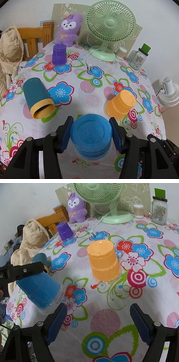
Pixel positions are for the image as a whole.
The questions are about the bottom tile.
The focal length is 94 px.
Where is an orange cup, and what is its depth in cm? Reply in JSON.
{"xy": [104, 262], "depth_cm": 17.1}
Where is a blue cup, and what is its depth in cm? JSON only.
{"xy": [41, 291], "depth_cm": 13.0}
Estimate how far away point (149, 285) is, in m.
0.188
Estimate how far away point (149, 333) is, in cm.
6.2
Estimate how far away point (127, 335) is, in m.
0.145
